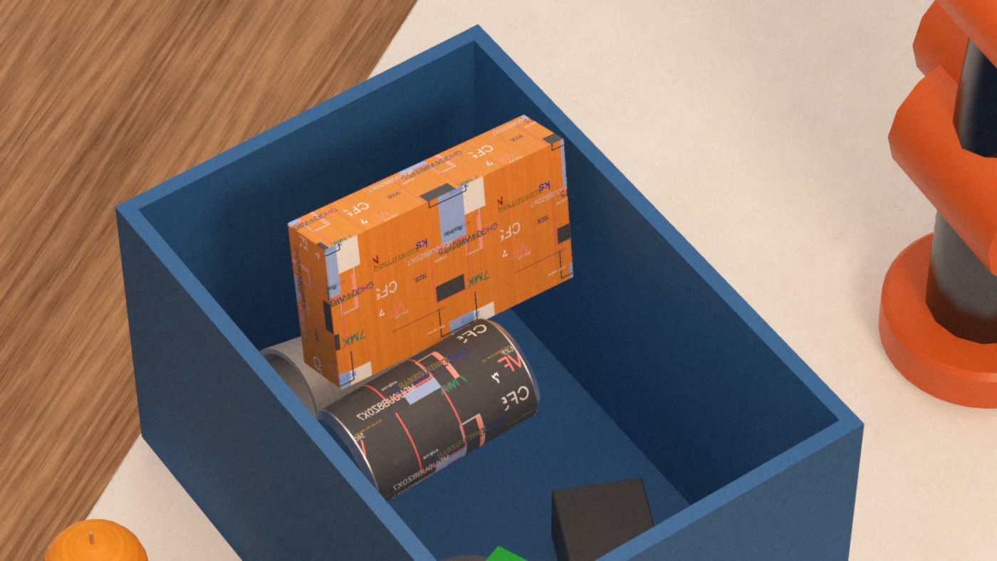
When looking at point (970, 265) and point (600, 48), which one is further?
point (600, 48)

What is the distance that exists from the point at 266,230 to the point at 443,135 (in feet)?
0.429

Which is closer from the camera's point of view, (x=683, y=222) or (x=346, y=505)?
(x=346, y=505)

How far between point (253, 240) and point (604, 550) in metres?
0.286

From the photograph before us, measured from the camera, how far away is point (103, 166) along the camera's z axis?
3516mm

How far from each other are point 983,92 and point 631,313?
25.2 cm

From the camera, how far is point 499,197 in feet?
7.433

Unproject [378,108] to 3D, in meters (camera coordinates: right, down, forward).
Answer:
(-0.073, -0.104, 2.344)

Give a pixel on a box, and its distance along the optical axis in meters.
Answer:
(431, 250), 2.249 meters

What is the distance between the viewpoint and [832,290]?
2515 mm

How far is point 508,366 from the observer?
2.262 m

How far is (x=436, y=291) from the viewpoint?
226.5 cm

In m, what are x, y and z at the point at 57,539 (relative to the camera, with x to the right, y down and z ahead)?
(-0.266, 0.156, 2.324)

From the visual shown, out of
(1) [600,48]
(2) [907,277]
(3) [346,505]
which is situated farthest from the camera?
(1) [600,48]

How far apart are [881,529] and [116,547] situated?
47.3 cm

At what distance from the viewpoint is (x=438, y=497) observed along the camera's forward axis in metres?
2.402

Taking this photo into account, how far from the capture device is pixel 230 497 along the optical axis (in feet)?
7.666

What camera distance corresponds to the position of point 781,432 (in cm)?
223.8
